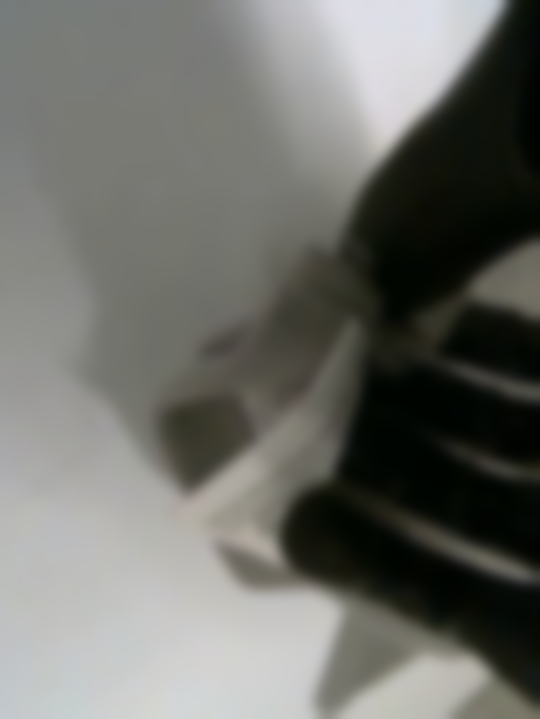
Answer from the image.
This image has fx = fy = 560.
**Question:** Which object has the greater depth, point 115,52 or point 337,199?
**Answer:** point 337,199

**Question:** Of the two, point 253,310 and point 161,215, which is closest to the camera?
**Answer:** point 161,215

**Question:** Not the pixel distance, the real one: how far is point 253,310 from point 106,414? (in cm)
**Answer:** around 4.9 cm

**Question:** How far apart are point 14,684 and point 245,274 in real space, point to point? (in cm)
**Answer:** around 15.8 cm

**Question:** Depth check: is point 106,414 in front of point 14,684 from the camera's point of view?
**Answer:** yes

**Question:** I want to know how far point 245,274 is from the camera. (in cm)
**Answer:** around 15.1 cm

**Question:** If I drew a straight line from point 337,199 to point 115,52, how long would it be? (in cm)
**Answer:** around 6.8 cm

